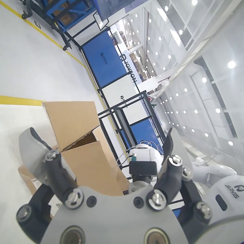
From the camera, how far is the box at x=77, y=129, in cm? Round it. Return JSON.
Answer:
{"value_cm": 33}
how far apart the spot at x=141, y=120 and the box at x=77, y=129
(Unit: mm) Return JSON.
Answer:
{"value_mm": 2910}
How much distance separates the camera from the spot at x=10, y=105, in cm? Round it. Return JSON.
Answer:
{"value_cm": 32}
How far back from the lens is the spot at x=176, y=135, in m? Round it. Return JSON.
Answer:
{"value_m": 0.12}
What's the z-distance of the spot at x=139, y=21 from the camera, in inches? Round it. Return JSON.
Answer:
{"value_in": 178}
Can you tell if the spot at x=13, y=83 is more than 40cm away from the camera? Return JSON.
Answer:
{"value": true}
